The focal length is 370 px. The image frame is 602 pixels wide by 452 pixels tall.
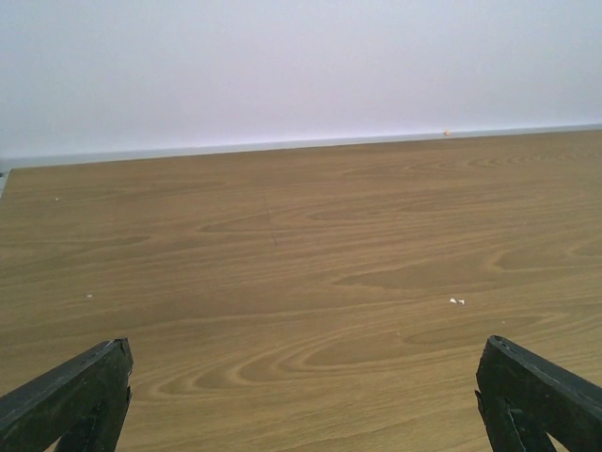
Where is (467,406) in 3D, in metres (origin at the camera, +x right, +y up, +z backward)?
(0.145, -0.152, -0.316)

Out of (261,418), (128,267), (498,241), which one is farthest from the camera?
(498,241)

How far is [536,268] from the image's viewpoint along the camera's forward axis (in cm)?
42.1

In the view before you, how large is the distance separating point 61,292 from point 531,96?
0.691 meters

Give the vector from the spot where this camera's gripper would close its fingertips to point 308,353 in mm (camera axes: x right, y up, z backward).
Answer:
(8, -77, -236)

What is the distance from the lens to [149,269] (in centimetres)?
36.8

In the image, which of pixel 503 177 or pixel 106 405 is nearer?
pixel 106 405

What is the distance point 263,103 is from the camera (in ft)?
1.564

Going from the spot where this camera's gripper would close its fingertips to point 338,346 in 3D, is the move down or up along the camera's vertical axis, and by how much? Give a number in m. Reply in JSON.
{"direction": "down", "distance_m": 0.072}

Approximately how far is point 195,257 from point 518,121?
22.47 inches

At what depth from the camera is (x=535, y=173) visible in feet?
1.758

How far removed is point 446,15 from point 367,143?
0.181 metres

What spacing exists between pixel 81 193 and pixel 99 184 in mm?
22

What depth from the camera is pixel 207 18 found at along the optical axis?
1.244 feet

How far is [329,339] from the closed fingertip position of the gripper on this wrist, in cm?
25.7

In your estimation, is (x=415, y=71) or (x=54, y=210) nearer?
(x=54, y=210)

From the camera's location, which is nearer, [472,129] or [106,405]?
[106,405]

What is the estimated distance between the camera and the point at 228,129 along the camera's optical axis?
1.627 ft

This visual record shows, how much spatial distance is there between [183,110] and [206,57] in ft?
0.248

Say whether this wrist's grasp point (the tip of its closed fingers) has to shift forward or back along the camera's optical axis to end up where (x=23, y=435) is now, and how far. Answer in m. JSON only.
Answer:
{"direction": "back", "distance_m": 0.032}

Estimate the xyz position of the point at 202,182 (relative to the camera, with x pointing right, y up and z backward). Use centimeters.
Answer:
(-11.9, 5.8, -45.2)

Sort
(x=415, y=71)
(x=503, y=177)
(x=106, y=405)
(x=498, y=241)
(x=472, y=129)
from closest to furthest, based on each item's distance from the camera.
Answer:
1. (x=106, y=405)
2. (x=498, y=241)
3. (x=415, y=71)
4. (x=503, y=177)
5. (x=472, y=129)

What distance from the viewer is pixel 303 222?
429 millimetres

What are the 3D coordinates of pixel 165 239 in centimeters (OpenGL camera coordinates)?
(-14.4, -1.0, -39.3)

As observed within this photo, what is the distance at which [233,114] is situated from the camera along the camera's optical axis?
0.480 m

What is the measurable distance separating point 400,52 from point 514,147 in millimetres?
255

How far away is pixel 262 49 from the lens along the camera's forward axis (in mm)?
419
